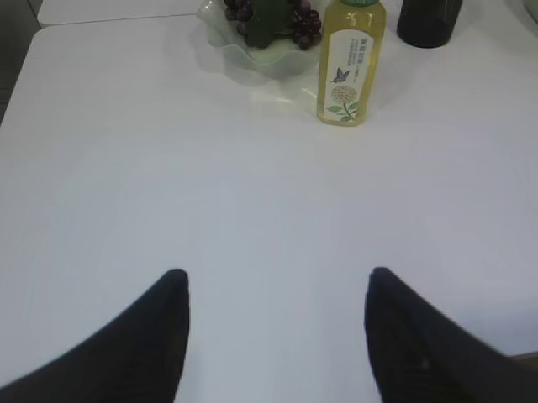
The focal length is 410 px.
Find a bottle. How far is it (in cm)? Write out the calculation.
Position in the image: (354, 24)
Opposite edges: (320, 59), (376, 64)
Apparent size = √((376 - 320)² + (64 - 59)²) = 56 px
Physical size ≈ 6.0 cm
Distance from the camera = focal length · physical size / apparent size = 410 · 6.0 / 56 = 43.9 cm
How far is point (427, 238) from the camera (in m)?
0.406
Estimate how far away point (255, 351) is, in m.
0.342
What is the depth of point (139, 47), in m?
0.617
